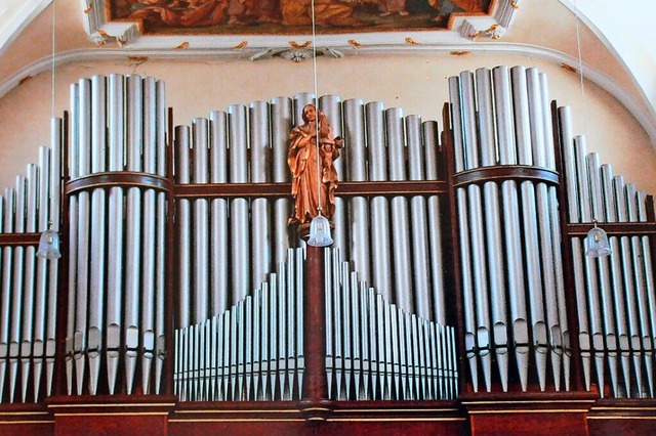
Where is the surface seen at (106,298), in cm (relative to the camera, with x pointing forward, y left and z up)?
(1491, 229, -83)

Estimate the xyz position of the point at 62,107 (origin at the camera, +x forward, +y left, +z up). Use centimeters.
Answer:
(1744, 320, 133)

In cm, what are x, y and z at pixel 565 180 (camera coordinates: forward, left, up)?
(1565, -257, 40)

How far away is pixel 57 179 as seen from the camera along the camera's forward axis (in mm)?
15633

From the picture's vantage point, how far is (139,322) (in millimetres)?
14883

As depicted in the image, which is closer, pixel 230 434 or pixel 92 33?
pixel 230 434

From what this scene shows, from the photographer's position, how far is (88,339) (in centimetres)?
1477

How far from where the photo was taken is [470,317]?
14.9m

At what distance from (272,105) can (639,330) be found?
4.64 meters

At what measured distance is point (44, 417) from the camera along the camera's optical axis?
14828 mm

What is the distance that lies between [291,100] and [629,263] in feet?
13.4

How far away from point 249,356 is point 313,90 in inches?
163

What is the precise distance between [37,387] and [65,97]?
411cm

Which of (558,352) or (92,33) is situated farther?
(92,33)

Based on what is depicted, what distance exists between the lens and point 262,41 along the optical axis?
17.7 m

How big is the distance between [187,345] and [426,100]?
4673 mm

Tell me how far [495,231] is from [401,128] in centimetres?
165

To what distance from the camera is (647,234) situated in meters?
15.6

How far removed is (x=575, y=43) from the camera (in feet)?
57.0

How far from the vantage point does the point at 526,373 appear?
14.6m
